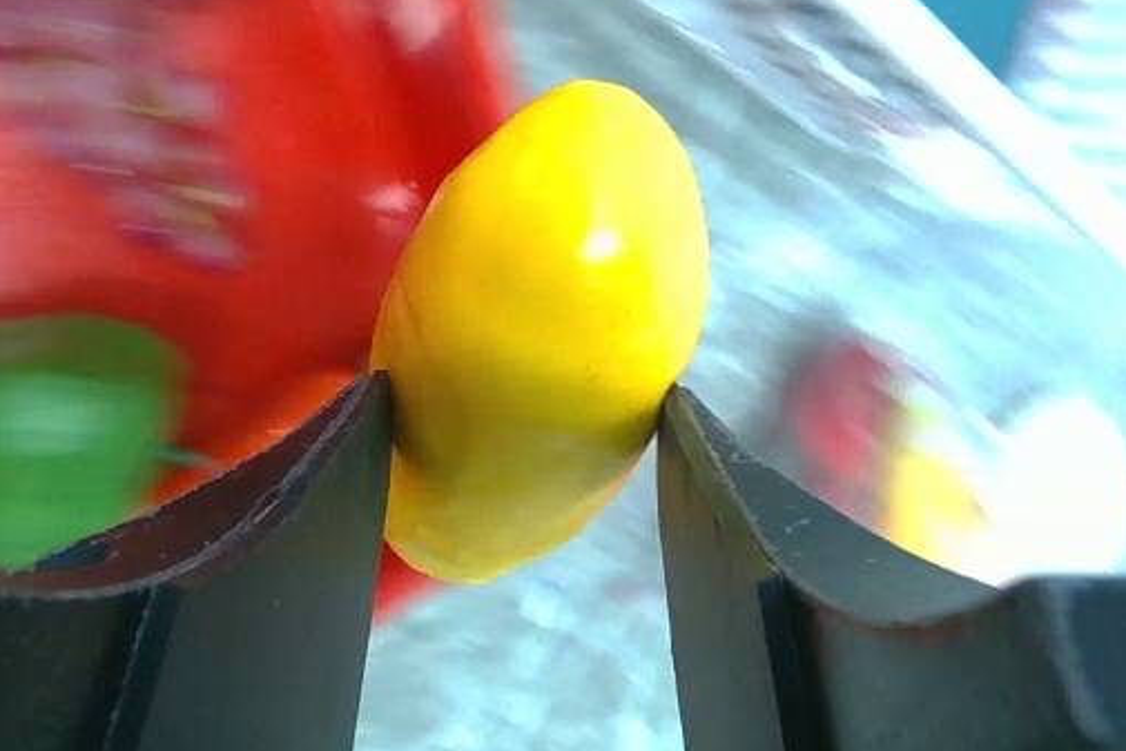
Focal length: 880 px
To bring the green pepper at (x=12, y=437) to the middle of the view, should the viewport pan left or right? left
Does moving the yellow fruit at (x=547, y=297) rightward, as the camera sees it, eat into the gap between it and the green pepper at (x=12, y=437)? no
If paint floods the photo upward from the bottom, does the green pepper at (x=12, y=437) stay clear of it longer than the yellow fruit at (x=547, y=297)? no
